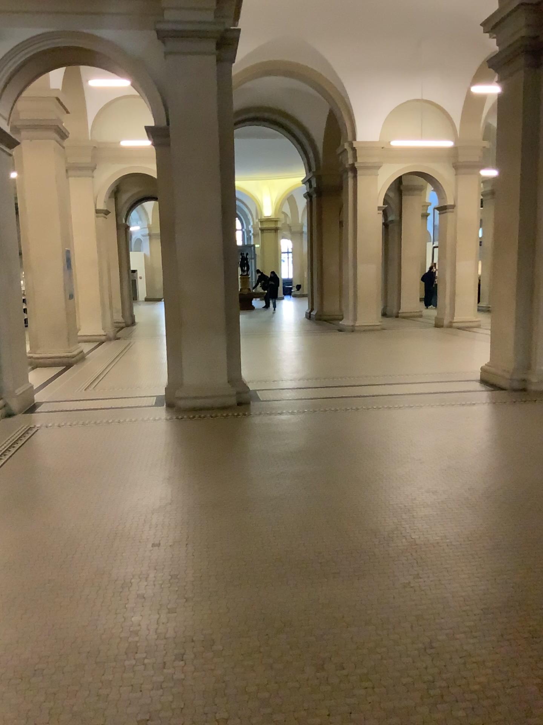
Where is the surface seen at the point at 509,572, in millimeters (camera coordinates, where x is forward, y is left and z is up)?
(3039, -1210, -1101)

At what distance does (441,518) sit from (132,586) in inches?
74.1

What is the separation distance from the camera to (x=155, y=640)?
8.34 feet

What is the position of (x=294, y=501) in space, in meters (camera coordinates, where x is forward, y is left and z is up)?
(4.02, -0.16, -0.98)

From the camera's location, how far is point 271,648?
97.5 inches

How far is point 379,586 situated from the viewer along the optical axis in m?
2.93

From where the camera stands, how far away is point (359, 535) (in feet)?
11.5

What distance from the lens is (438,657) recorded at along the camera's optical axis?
240 cm

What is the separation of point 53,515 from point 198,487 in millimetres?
985

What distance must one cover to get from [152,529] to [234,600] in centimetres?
97

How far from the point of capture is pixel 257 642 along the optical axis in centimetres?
251

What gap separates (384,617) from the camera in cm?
267

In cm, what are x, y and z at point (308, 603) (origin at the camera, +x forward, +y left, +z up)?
(280, -18, -116)

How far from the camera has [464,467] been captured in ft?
14.9

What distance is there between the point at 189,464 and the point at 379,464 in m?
1.49

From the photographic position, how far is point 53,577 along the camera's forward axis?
10.1 feet
